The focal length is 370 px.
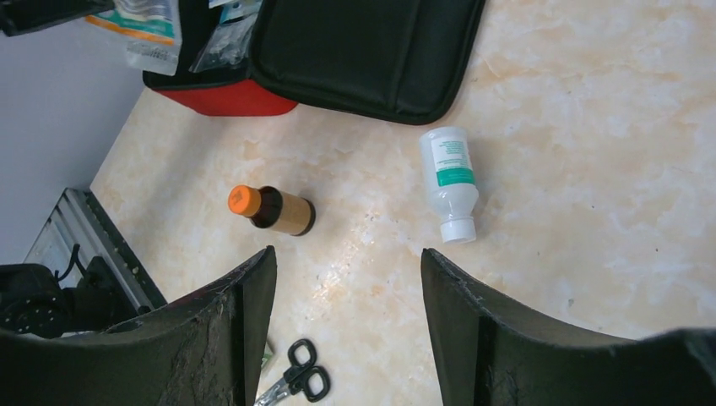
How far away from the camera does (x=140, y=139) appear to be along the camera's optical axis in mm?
629

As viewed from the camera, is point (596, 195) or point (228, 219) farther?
point (228, 219)

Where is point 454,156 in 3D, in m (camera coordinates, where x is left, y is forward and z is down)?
(-0.083, 0.314, -0.042)

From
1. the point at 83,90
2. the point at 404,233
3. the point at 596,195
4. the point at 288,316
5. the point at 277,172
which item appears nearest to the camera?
the point at 596,195

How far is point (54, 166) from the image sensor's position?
0.678m

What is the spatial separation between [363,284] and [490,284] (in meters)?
0.125

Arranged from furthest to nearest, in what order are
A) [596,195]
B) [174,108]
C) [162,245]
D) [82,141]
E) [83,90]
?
[82,141], [83,90], [174,108], [162,245], [596,195]

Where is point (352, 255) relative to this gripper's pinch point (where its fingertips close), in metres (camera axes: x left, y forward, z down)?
(0.002, 0.238, 0.033)

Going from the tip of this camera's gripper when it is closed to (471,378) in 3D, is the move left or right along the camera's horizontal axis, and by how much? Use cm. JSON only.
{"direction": "right", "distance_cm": 3.1}

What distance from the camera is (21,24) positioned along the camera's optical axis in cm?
29.6

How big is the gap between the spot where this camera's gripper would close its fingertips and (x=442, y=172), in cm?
18.7

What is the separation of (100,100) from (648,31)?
816 millimetres

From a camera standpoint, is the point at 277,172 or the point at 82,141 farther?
the point at 82,141

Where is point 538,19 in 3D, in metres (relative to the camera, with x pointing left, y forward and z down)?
(-0.173, 0.347, -0.179)

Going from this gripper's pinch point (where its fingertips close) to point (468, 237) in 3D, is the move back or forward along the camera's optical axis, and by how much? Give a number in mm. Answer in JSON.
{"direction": "forward", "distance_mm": 154}

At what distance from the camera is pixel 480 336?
81 millimetres

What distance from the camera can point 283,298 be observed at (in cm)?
41.8

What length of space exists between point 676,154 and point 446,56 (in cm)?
21.0

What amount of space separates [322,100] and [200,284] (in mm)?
296

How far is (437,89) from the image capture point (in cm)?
36.2

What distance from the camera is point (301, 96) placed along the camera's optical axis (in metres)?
0.375

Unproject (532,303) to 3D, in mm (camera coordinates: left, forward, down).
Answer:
(-144, 299, 80)

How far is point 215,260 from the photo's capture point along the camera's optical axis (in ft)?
1.577

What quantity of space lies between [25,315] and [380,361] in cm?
43.2

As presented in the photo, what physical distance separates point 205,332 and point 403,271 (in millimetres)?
293

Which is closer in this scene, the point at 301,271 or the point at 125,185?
the point at 301,271

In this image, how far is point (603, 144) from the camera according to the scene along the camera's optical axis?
0.299 metres
